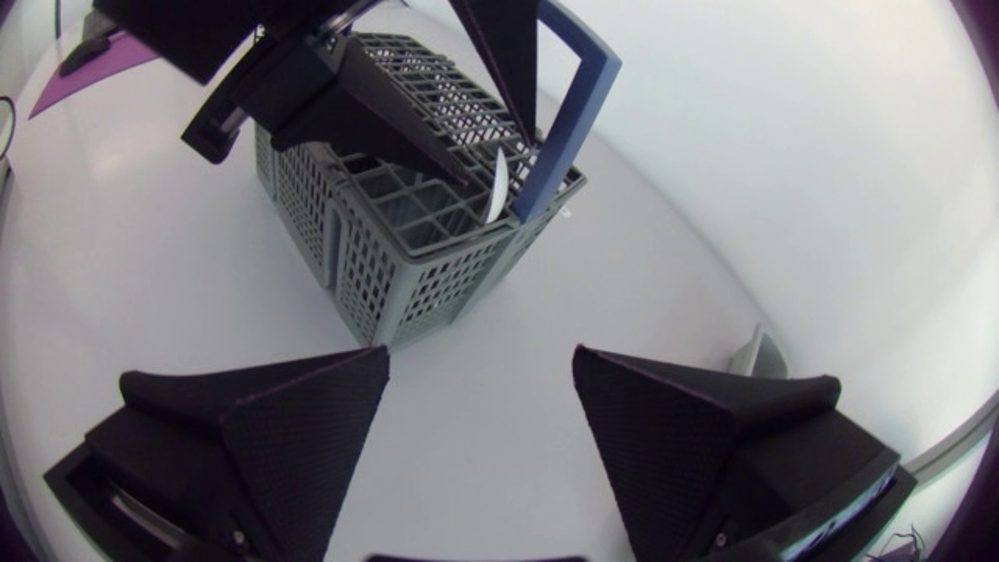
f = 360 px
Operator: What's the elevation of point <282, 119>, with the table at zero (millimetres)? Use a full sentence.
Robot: Point <282, 119> is 163 millimeters above the table.
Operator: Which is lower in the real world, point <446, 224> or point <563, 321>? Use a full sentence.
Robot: Of point <446, 224> and point <563, 321>, point <563, 321> is lower.
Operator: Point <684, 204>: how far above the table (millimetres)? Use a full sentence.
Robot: Measured up from the table, point <684, 204> is at 15 millimeters.
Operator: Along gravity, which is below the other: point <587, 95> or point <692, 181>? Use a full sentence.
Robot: Of point <587, 95> and point <692, 181>, point <692, 181> is lower.
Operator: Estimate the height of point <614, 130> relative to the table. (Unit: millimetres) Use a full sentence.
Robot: Measured up from the table, point <614, 130> is at 27 millimeters.
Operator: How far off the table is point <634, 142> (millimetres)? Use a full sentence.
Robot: Measured up from the table, point <634, 142> is at 35 millimeters.
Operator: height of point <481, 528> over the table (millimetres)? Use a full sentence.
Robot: Point <481, 528> is 0 millimeters above the table.
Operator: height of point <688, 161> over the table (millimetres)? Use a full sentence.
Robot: Measured up from the table, point <688, 161> is at 79 millimeters.
